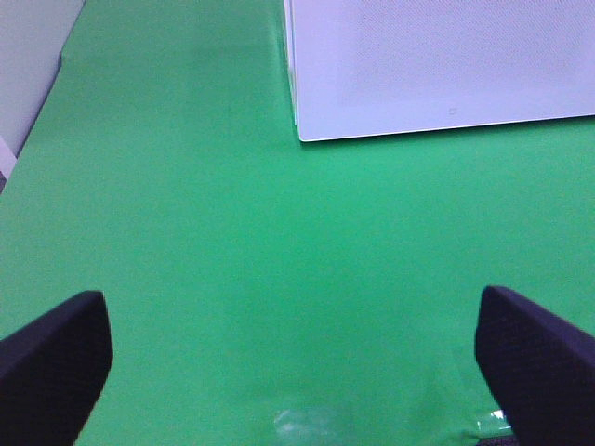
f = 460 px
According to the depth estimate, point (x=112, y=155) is 58 centimeters from the camera.
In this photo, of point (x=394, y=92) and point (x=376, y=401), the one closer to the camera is point (x=376, y=401).
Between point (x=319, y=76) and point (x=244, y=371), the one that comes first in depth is point (x=244, y=371).
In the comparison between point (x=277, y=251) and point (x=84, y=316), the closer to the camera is point (x=84, y=316).
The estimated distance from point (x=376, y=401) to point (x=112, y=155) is 42 centimeters.
